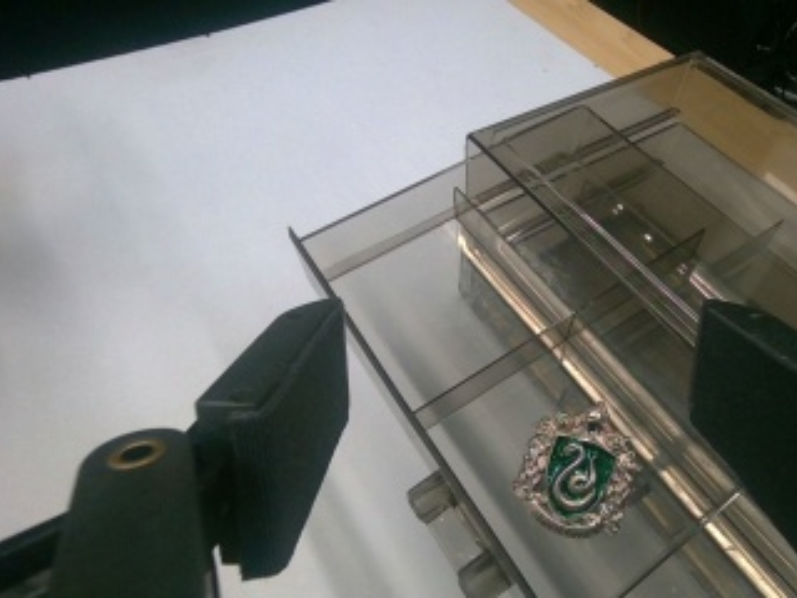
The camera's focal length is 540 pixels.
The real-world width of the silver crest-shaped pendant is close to 3.5 cm.
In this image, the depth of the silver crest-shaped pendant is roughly 16.0 cm.
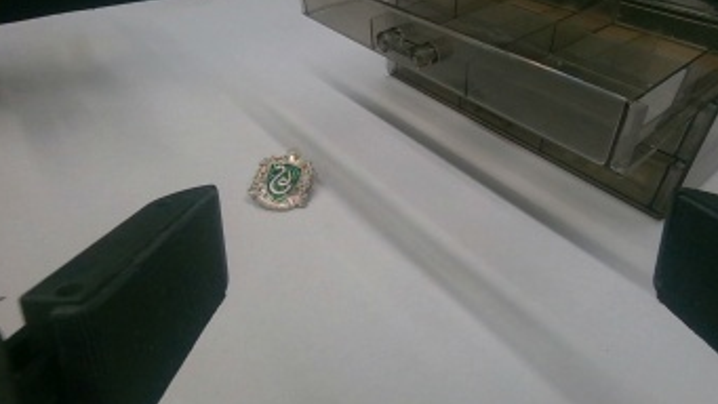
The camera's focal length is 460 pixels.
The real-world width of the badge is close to 3.3 cm.
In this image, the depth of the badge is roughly 25.5 cm.
